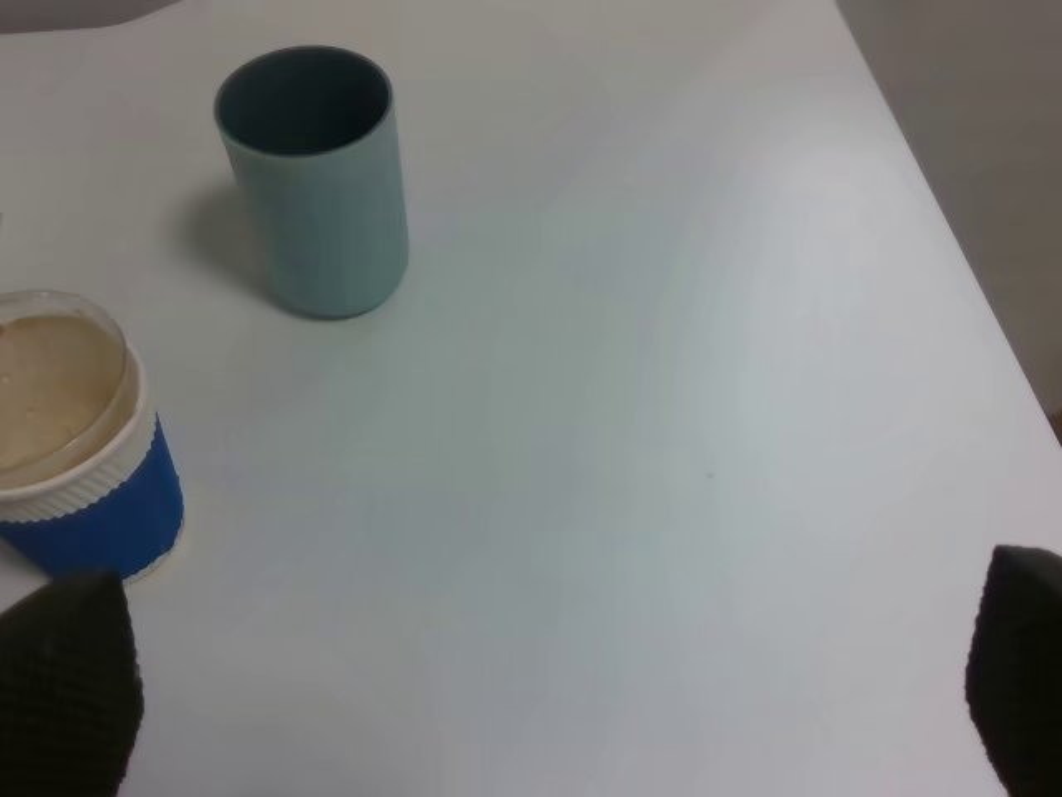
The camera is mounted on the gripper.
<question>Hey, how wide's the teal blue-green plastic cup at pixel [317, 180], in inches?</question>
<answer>Around 2.5 inches</answer>
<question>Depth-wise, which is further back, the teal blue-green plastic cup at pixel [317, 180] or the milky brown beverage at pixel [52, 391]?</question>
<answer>The teal blue-green plastic cup</answer>
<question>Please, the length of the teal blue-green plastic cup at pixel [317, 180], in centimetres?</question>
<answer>Around 11.3 centimetres</answer>
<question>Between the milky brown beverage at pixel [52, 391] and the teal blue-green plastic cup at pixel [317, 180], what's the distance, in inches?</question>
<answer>Around 4.8 inches</answer>
